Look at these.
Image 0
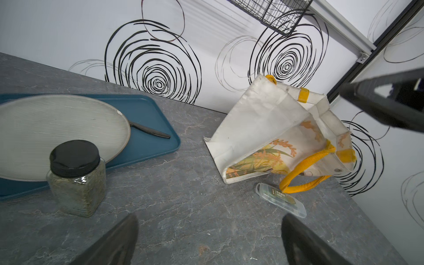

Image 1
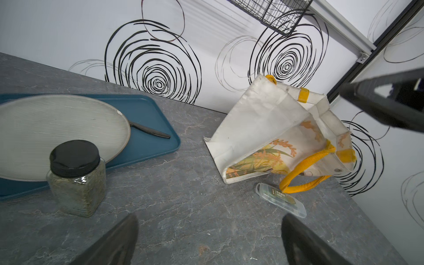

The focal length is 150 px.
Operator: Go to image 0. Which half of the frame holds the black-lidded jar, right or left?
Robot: left
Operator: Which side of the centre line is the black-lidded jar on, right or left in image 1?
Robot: left
